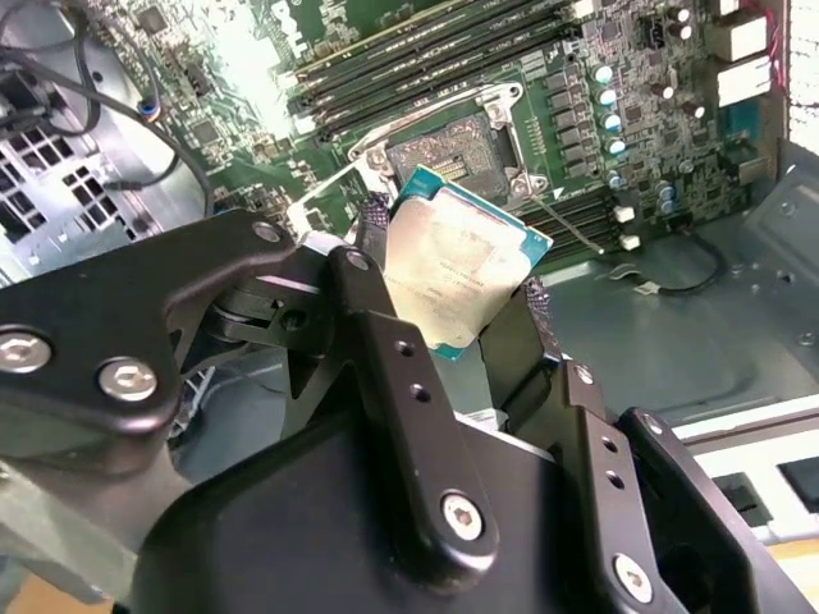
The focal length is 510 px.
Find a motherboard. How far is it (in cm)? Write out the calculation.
Location: (576, 111)
Opposite edges: (172, 131), (758, 131)
Size in pixels = 758 − 172 = 586 px
Actual size ≈ 32.3 cm
Distance from the camera = focal length × actual size / size in pixels = 510 × 32.3 / 586 = 28.1 cm
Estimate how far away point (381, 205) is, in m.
0.139
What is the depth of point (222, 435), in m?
0.339
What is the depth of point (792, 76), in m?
0.227
